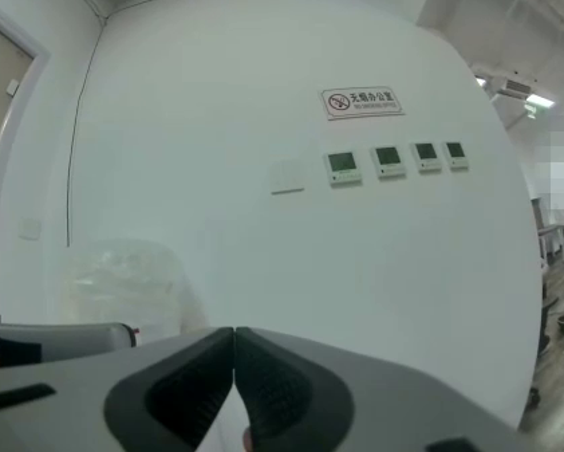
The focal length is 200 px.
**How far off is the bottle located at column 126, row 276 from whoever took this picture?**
25.9cm

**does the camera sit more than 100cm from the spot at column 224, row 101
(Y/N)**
N

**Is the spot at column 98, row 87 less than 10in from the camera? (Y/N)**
N

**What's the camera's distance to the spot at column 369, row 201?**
52.8cm

